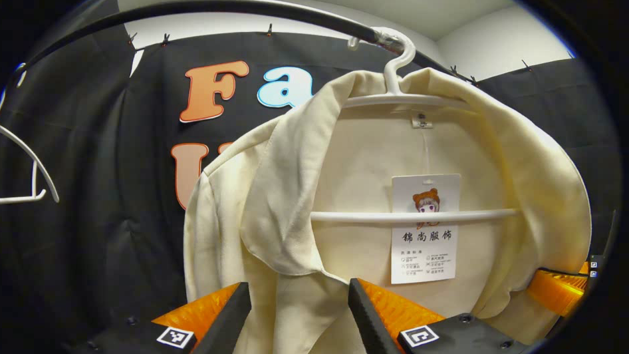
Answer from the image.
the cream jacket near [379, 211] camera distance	141 mm
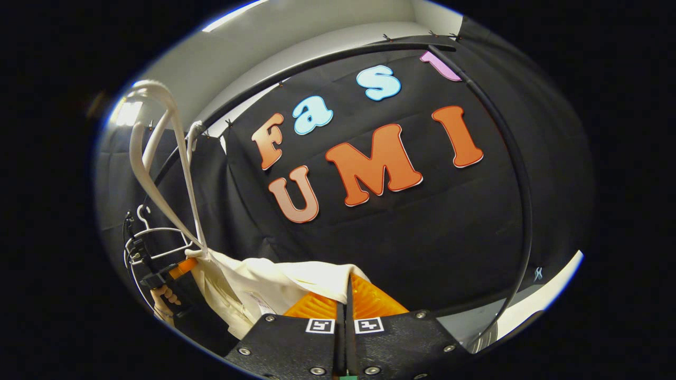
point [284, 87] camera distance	918 mm
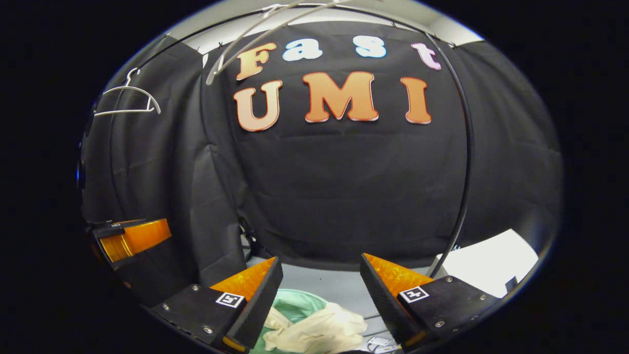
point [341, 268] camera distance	1131 mm
